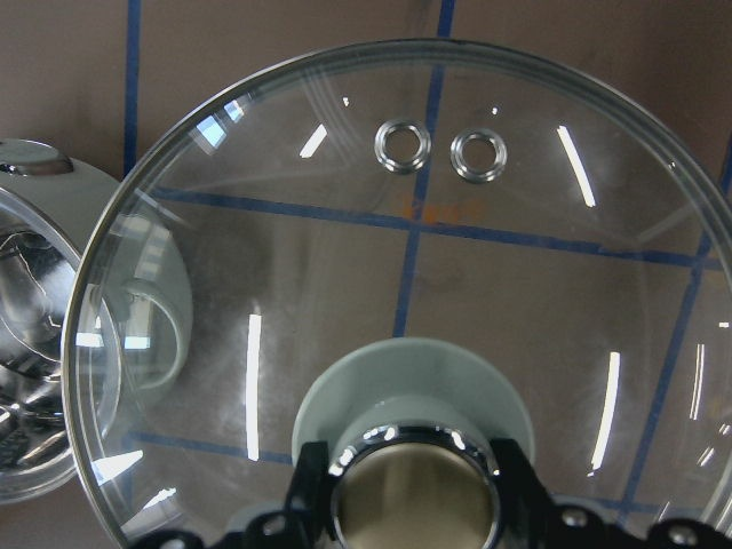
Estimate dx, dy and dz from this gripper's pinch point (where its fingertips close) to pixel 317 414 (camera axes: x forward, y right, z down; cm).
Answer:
(-1.3, -2.6, -2.0)

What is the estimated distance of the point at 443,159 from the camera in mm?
209

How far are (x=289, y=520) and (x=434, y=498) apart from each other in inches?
1.34

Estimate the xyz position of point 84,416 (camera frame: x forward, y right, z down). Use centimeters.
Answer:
(18.6, -10.2, 5.2)

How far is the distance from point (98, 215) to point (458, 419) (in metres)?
0.30

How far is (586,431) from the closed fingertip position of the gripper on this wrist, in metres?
0.33

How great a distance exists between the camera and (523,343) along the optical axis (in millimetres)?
414

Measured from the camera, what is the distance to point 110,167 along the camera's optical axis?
44.4cm

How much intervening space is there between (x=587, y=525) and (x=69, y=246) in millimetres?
311

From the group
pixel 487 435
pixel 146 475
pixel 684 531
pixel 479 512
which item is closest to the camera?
pixel 684 531

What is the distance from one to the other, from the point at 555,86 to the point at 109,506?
0.693 ft

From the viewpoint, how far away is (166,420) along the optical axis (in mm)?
208

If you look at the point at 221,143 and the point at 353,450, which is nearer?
the point at 353,450

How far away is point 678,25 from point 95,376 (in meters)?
0.45

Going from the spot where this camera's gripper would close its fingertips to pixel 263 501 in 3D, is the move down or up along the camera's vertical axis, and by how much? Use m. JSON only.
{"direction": "down", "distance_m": 0.038}

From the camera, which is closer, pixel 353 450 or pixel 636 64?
pixel 353 450

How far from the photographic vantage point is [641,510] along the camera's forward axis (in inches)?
19.55

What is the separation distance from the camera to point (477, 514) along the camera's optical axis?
0.12m

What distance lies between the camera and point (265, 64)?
0.42 metres

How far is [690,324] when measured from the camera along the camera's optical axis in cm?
40.8

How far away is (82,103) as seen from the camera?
1.421 feet

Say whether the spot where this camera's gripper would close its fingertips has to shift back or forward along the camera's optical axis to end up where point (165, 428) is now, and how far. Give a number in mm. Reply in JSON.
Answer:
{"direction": "forward", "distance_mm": 48}

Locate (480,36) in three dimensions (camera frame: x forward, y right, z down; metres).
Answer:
(0.405, 0.083, -0.180)

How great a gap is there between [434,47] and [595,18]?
0.30 m

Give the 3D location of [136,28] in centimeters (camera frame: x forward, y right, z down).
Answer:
(41.7, -18.7, -19.2)

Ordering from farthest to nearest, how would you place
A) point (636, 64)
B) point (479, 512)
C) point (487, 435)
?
point (636, 64), point (487, 435), point (479, 512)

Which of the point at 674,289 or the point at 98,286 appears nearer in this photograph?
the point at 98,286
